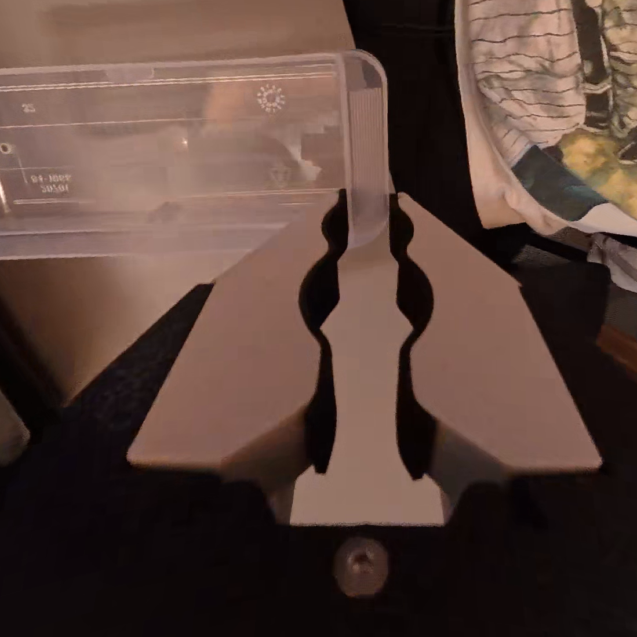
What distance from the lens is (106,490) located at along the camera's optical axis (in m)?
0.068

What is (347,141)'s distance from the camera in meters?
0.135

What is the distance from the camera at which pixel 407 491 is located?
42.7 centimetres

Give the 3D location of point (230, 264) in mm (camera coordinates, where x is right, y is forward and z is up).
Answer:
(-53, 296, 38)

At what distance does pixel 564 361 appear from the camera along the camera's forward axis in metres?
0.077

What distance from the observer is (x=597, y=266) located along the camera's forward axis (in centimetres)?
45.0

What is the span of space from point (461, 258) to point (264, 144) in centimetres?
9.0

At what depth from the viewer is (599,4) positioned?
0.220 metres

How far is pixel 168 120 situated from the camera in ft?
0.522

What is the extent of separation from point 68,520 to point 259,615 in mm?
28

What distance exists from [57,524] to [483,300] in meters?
0.074

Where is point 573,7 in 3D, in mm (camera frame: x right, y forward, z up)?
(147, 230, 180)

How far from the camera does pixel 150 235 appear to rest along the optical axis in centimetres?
17.3

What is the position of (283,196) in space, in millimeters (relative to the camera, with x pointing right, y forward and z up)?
(-12, 167, 46)

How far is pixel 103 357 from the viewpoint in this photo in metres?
0.308
